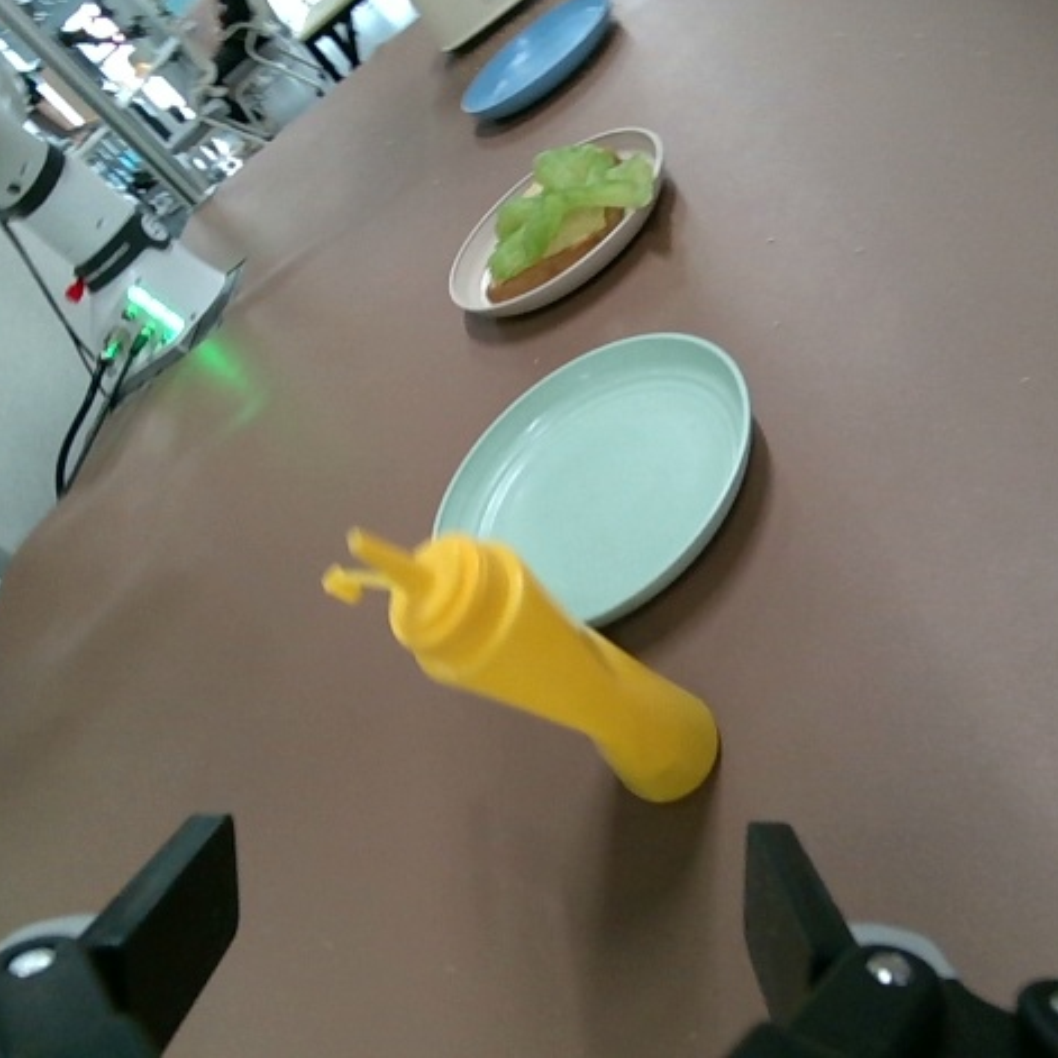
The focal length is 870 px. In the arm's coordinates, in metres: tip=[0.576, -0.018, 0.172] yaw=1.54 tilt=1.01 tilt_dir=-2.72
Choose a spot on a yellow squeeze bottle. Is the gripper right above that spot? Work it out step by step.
Yellow squeeze bottle: at (472, 614)
Going straight down, the gripper lands at: (830, 1018)
Offset right in the picture ≈ -0.040 m
Offset up in the picture ≈ 0.091 m
Picture right, in the arm's axes = (cos(yaw), sin(yaw)) = (cos(1.54), sin(1.54)) = (0.031, 1.000)
Picture up, in the arm's axes = (-sin(yaw), cos(yaw)) = (-1.000, 0.031)
Move = offset right × picture right + offset up × picture up = -0.040 × (0.031, 1.000) + 0.091 × (-1.000, 0.031) = (-0.092, -0.037) m
New position = tip + move = (0.576, -0.018) + (-0.092, -0.037) = (0.484, -0.055) m
Length of the move = √((-0.092)² + (-0.037)²) = 0.099 m
Lined up (within 0.02 m)? 0.099 ≥ 0.02, so no
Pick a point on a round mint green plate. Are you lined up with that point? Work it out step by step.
Round mint green plate: at (607, 475)
Going straight down, the gripper lands at: (830, 1018)
Offset right in the picture ≈ -0.063 m
Offset up in the picture ≈ 0.278 m
Picture right, in the arm's axes = (cos(yaw), sin(yaw)) = (cos(1.54), sin(1.54)) = (0.031, 1.000)
Picture up, in the arm's axes = (-sin(yaw), cos(yaw)) = (-1.000, 0.031)
Move = offset right × picture right + offset up × picture up = -0.063 × (0.031, 1.000) + 0.278 × (-1.000, 0.031) = (-0.280, -0.054) m
New position = tip + move = (0.576, -0.018) + (-0.280, -0.054) = (0.296, -0.072) m
Length of the move = √((-0.280)² + (-0.054)²) = 0.285 m
Lined up (within 0.02 m)? 0.285 ≥ 0.02, so no
